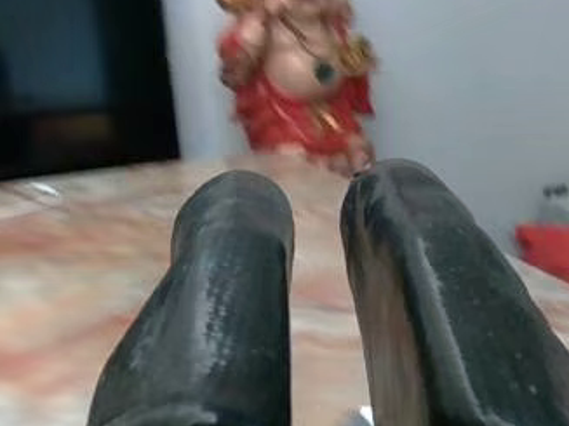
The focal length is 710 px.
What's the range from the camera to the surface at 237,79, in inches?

47.8 inches

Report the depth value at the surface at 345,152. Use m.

1.295 metres

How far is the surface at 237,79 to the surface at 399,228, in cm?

116.1 centimetres

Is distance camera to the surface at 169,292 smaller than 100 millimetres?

Yes

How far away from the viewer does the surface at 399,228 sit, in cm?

7.9 centimetres

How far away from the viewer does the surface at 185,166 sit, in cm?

86.7 centimetres

